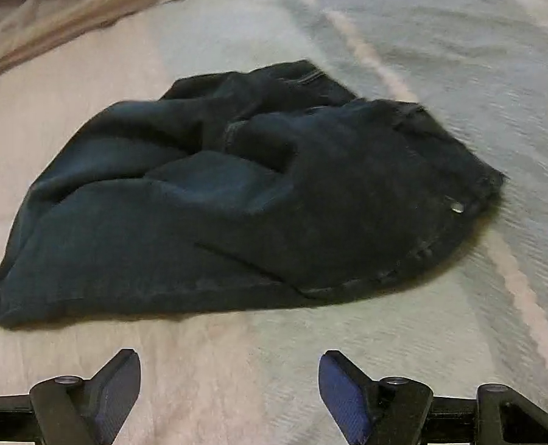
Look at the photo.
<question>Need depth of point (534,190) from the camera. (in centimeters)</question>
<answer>42.3 centimeters</answer>
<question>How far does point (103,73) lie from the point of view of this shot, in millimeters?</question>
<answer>656 millimeters</answer>
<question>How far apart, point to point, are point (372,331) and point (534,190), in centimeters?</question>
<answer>24.1 centimeters</answer>
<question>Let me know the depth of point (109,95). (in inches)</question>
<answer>24.5 inches</answer>
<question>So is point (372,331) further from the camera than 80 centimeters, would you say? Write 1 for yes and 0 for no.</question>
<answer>0</answer>
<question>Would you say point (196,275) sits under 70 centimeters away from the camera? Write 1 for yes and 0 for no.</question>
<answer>1</answer>
